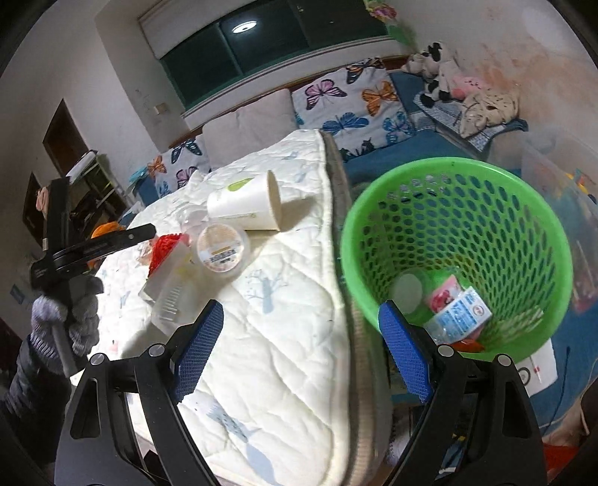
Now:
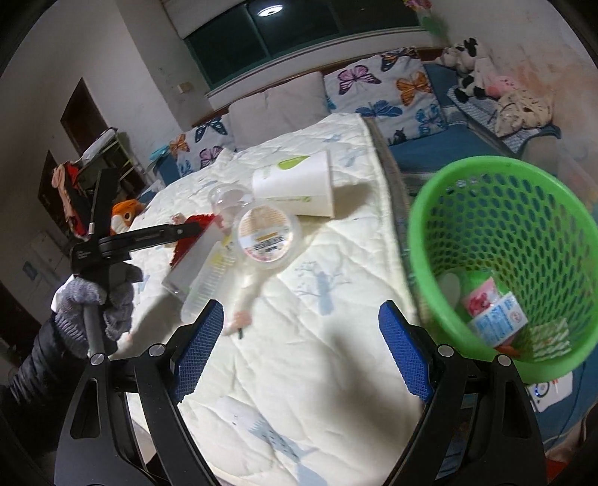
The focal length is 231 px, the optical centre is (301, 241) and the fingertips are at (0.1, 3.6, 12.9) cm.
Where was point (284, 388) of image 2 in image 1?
[234, 377]
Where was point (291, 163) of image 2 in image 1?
[239, 185]
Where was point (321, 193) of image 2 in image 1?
[264, 209]
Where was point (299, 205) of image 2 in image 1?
[247, 221]
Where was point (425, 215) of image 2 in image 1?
[361, 221]
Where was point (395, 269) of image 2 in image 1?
[328, 271]
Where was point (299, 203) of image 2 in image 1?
[247, 220]
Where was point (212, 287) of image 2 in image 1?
[177, 296]
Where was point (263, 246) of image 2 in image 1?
[218, 258]
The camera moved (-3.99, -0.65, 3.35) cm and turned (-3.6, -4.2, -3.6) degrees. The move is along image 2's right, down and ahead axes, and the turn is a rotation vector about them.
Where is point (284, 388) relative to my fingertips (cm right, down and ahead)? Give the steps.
In image 1: (234, 377)
Lens distortion: too large to triangulate
Depth ≈ 14.8 cm
Right of the camera ≈ -1.3 cm
Down from the camera ≈ 11.1 cm
From the fingertips = (right, down, depth) − fingertips = (-1.3, 11.1, 14.8) − (0.1, 3.6, 12.9) = (-1.4, 7.5, 1.9) cm
Would the fingertips close on that exact spot? no
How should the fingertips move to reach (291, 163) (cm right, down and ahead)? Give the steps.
In image 1: (239, 185)
Lens distortion: too large to triangulate
Depth ≈ 22.8 cm
Right of the camera ≈ -1.0 cm
Down from the camera ≈ -7.9 cm
From the fingertips = (right, down, depth) − fingertips = (-1.0, -7.9, 22.8) − (0.1, 3.6, 12.9) = (-1.1, -11.5, 9.9) cm
Would the fingertips close on that exact spot? no
